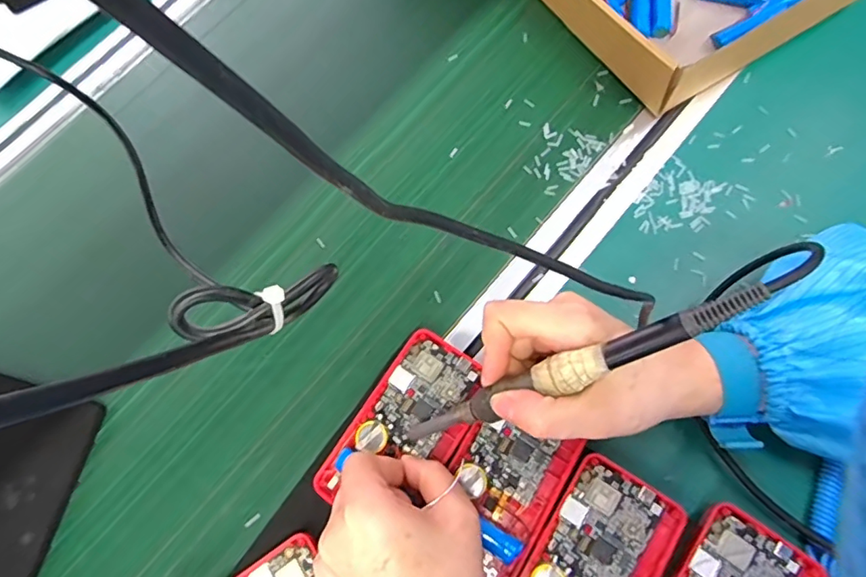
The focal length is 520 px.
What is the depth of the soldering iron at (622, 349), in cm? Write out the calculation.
Opposite edges: (412, 441), (825, 250)
True size across the view ≈ 22.8 cm
Apparent size = √((825 - 412)² + (441 - 250)²) = 455 px
Distance from the camera = focal length × true size / apparent size = 520 × 22.8 / 455 = 26.1 cm
